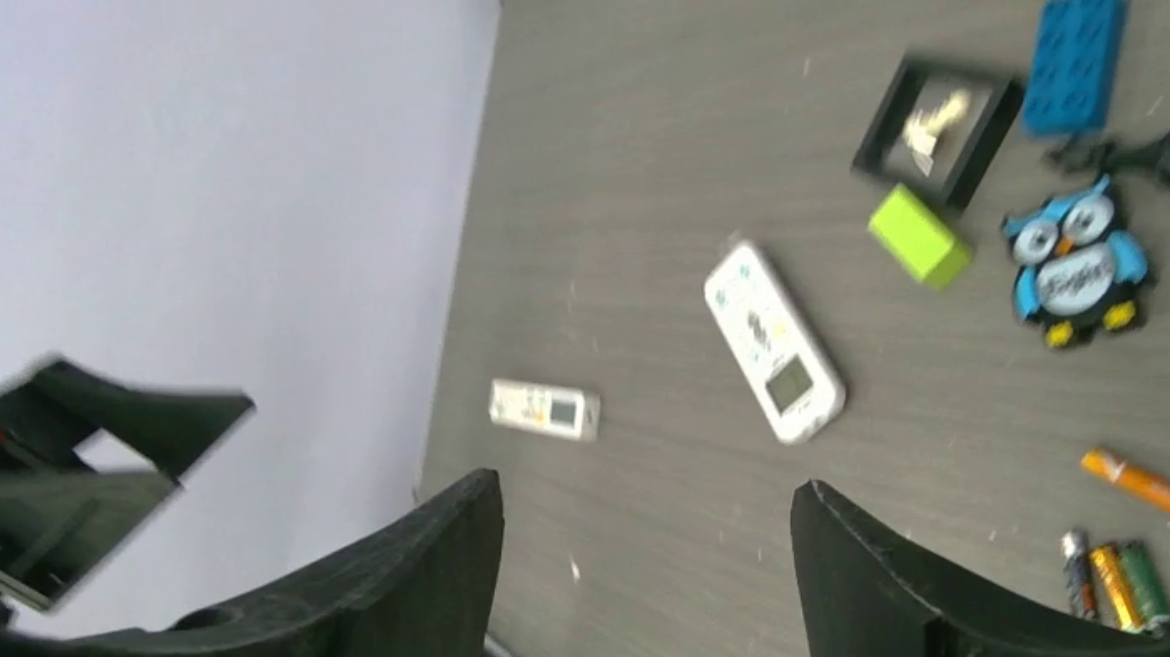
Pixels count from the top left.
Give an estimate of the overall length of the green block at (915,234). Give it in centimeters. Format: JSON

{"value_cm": 5.5}

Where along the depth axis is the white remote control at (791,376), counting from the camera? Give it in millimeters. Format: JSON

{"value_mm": 430}

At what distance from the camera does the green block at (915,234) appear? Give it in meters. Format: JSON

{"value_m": 0.375}

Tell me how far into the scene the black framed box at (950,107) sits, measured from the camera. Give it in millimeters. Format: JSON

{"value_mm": 382}

